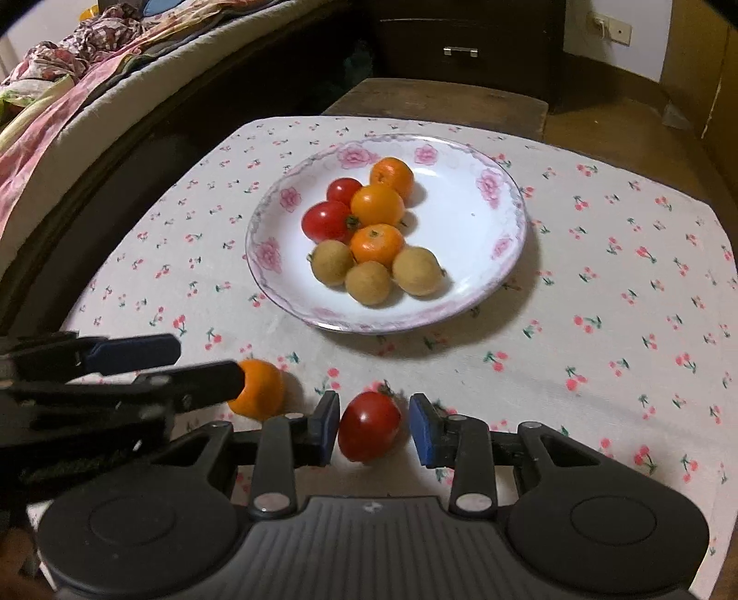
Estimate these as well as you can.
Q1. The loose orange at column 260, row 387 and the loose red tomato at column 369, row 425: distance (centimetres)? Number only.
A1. 7.0

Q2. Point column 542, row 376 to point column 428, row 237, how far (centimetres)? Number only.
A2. 12.1

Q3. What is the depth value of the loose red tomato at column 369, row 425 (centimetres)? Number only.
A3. 13.5

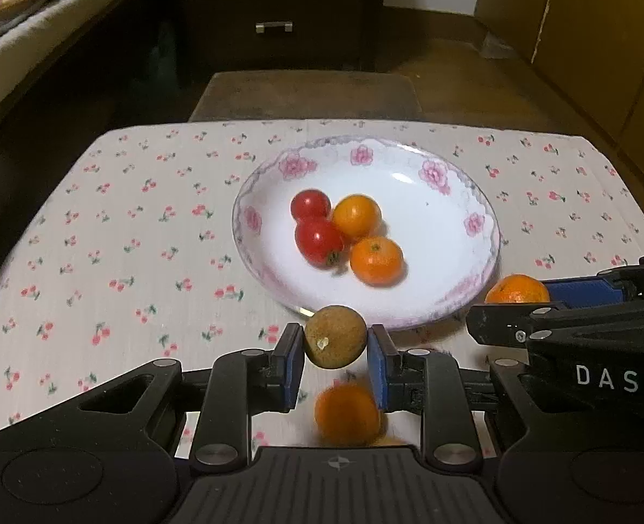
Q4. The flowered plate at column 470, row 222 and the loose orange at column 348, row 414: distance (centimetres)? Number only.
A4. 17.4

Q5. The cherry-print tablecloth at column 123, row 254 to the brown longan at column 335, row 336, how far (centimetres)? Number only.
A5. 21.3

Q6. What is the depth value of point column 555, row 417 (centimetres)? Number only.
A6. 6.5

